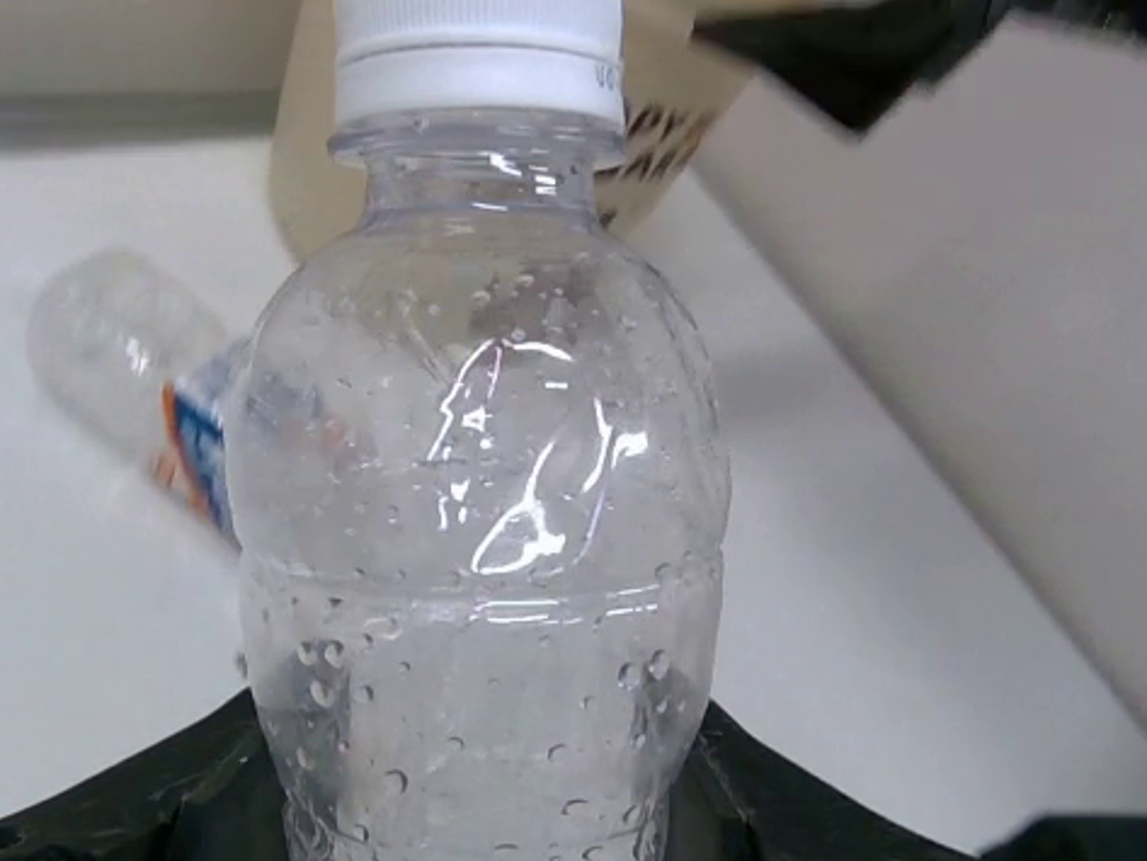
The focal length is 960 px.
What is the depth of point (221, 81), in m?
0.588
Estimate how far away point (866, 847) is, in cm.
7.5
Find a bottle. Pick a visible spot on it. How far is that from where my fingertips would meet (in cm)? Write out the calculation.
Where the fingertips would meet: at (489, 678), depth: about 14.9 cm
Bottle: at (127, 350), depth: about 39.9 cm
Forward = object depth - fingertip depth = 39.9 - 14.9 = 25.0 cm
Right of the fingertips: about -16.3 cm
Down from the fingertips: about -11.0 cm
Total distance = sqrt(forward^2 + right^2 + down^2) = sqrt(25.0^2 + (-16.3)^2 + (-11.0)^2) = 31.8 cm
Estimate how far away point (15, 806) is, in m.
0.348
